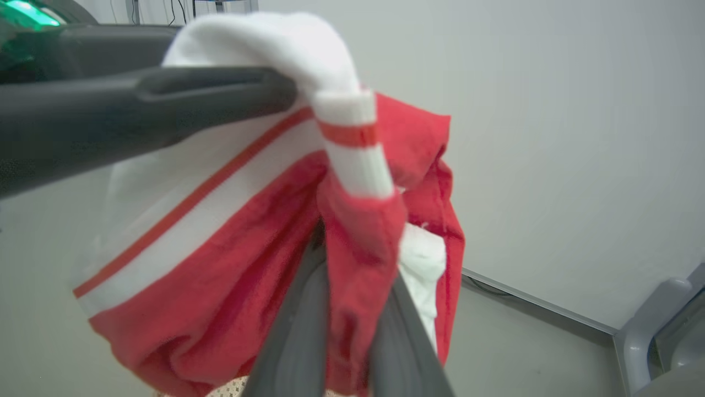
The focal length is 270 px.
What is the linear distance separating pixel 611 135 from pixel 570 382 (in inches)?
18.88

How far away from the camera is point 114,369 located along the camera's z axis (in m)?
0.492

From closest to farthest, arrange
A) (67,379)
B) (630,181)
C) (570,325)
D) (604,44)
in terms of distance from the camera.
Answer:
(604,44)
(630,181)
(67,379)
(570,325)

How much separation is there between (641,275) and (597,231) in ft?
0.374

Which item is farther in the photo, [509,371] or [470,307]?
[470,307]

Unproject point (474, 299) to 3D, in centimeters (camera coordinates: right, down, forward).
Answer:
(31.6, 25.9, 67.4)

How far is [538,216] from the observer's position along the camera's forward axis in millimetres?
511

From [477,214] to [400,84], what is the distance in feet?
1.050

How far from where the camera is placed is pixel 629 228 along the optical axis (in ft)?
1.435

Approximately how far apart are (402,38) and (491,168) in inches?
11.96

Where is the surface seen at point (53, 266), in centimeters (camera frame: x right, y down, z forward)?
(-76.7, 17.9, 65.6)

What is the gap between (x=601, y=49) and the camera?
0.367 metres

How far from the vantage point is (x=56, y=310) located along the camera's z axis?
1.912 feet

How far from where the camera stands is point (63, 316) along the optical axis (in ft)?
1.888

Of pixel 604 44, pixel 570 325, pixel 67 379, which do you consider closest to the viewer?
pixel 604 44

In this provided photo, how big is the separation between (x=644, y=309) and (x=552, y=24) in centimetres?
54.2

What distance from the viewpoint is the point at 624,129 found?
15.34 inches

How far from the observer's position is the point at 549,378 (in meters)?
0.515

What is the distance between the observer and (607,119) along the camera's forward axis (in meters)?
0.396

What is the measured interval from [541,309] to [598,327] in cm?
12.4

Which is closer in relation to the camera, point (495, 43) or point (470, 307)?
point (495, 43)

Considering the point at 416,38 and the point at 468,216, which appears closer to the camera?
the point at 416,38

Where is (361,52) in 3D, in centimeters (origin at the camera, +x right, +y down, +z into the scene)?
(2.5, -30.6, 56.3)
